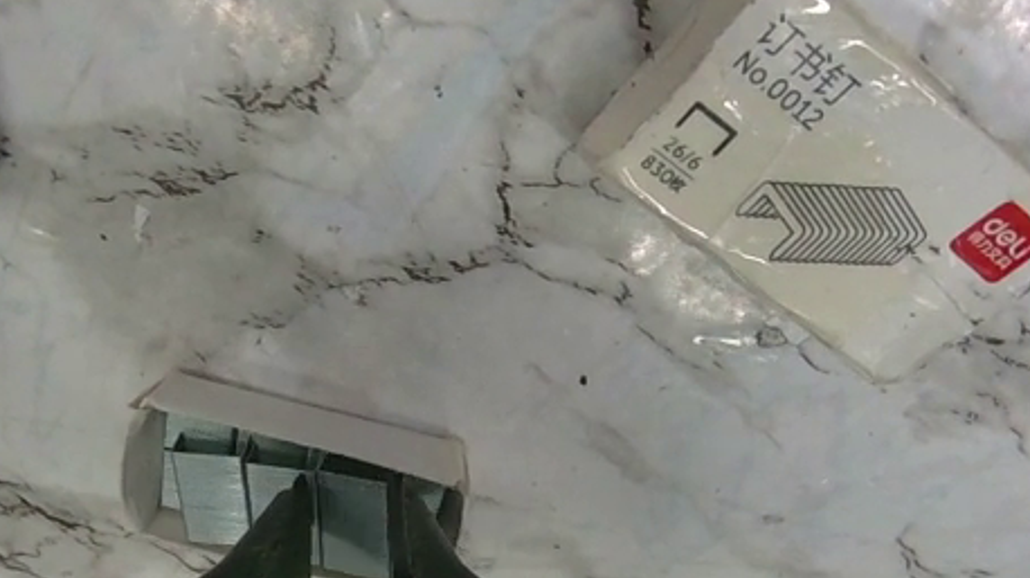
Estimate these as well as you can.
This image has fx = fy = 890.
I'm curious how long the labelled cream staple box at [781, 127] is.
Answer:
I'd put the labelled cream staple box at [781, 127] at 0.054 metres.
